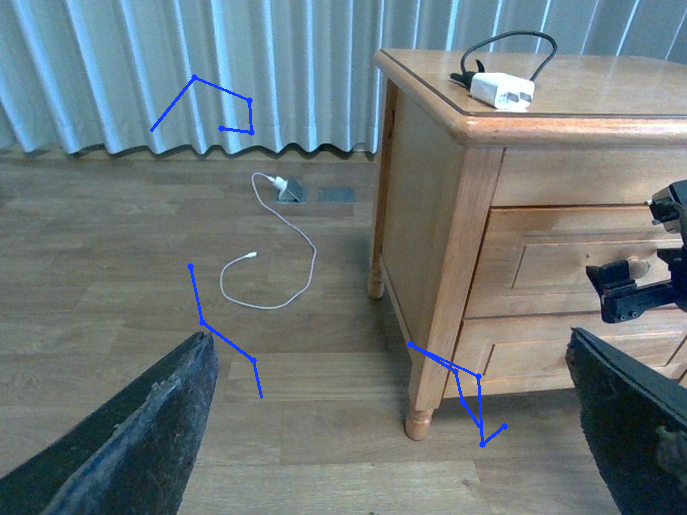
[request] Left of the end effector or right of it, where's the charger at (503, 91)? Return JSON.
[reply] {"value": "right"}
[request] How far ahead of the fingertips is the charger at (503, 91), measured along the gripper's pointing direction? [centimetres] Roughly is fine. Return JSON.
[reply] {"value_cm": 32}
